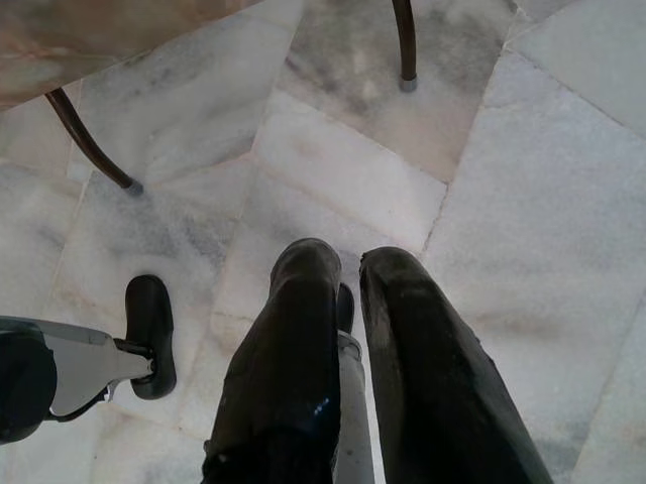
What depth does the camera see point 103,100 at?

67.5 centimeters

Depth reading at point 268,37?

64.9 centimeters

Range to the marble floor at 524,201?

62.1 centimeters

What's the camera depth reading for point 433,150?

62.9 centimeters

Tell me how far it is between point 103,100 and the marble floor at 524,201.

69.6 centimeters

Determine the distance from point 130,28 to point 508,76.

53.2 centimeters

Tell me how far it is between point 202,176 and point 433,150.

36.8 centimeters

